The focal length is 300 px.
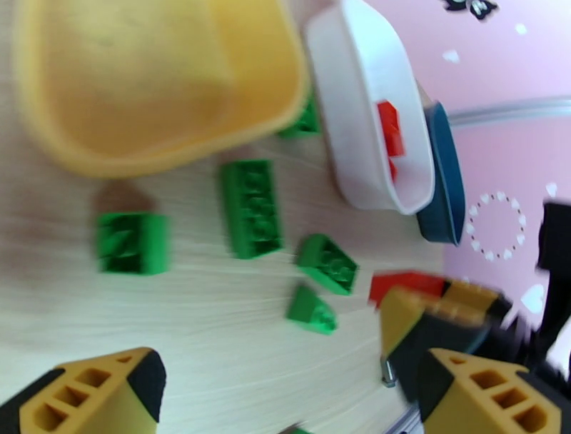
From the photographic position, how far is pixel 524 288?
523mm

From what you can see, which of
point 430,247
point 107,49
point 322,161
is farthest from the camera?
point 430,247

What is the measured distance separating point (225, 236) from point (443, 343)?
152mm

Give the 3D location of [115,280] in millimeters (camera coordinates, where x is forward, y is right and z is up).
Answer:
(145, -96, -32)

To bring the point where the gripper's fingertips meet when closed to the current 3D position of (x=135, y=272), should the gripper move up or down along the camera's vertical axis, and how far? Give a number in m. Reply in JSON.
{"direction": "up", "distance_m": 0.024}

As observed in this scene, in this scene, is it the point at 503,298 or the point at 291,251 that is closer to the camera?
the point at 503,298

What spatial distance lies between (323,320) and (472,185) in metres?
0.641

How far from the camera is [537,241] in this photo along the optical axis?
517 millimetres

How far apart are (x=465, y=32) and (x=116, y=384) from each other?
638 millimetres

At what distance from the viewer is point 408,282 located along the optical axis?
179mm

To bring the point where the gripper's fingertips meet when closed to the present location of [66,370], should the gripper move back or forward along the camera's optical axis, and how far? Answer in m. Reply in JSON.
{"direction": "back", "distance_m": 0.028}

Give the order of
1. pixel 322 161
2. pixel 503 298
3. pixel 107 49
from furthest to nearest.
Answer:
pixel 322 161 > pixel 503 298 > pixel 107 49

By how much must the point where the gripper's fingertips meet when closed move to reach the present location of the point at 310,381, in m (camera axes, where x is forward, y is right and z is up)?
(0.170, 0.019, -0.104)

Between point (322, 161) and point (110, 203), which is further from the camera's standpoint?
point (322, 161)

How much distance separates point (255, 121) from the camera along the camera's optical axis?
0.526 ft

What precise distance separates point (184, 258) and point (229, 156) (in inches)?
3.07

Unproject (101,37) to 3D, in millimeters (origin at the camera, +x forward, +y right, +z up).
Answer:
(129, -117, 117)

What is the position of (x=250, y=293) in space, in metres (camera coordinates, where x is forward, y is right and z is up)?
(0.216, -0.027, -0.051)

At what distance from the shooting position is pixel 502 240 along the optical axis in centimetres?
58.6

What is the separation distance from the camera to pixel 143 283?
15.8 cm

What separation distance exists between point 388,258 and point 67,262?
0.363 metres

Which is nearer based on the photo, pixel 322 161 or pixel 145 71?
pixel 145 71

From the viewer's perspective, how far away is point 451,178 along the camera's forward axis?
0.534m

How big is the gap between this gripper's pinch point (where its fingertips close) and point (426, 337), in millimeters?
80

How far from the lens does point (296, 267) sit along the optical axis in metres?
0.252

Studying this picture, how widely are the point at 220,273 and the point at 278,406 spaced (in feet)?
0.446

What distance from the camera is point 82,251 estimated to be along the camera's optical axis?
0.132 metres
